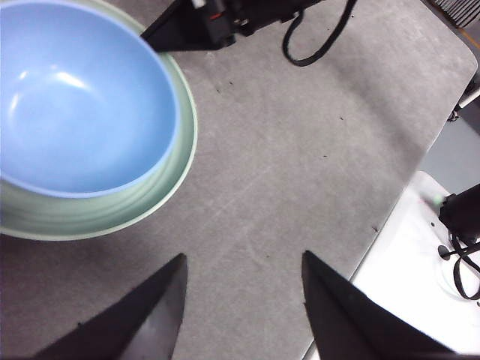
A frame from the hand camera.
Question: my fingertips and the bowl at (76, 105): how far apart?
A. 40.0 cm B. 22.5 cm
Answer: B. 22.5 cm

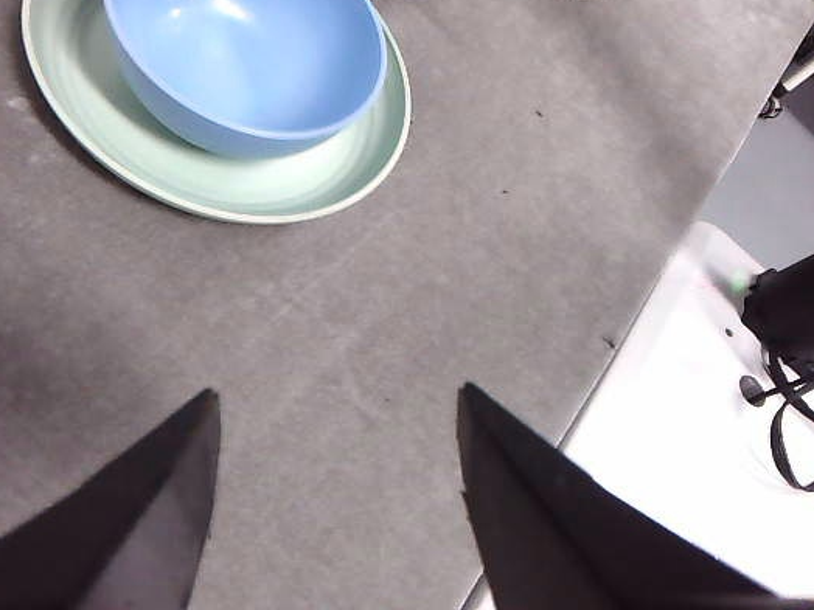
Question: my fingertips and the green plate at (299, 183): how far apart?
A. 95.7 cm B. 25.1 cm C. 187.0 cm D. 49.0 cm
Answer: B. 25.1 cm

